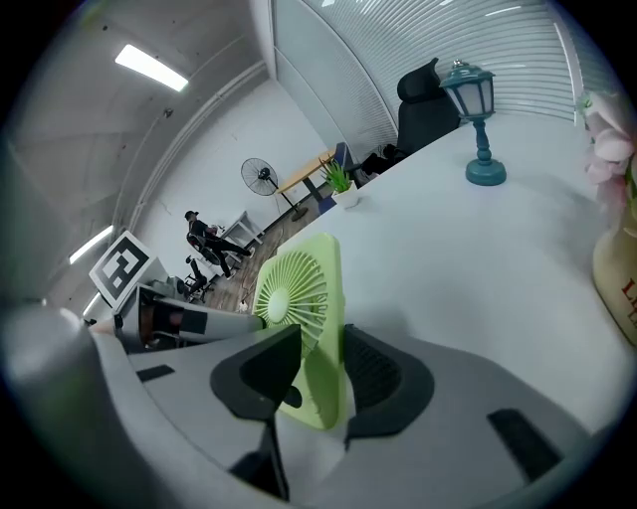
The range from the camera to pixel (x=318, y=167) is 129.5 centimeters.
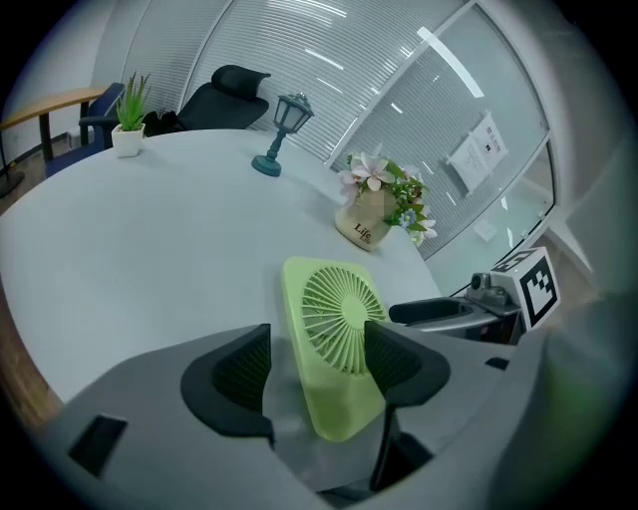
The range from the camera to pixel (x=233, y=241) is 16.1 centimeters.
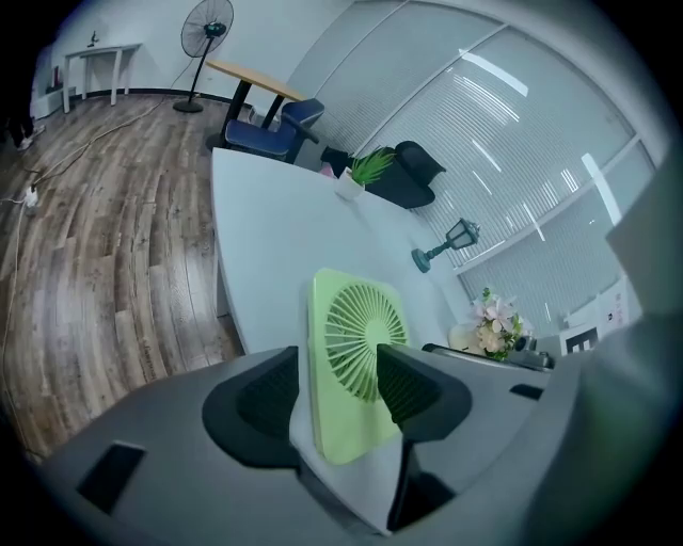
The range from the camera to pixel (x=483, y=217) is 66.6 centimeters.
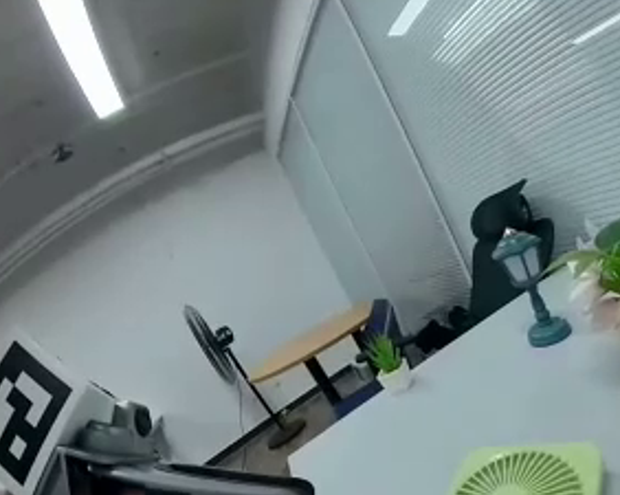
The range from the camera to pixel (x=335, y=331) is 192.0 centimeters.
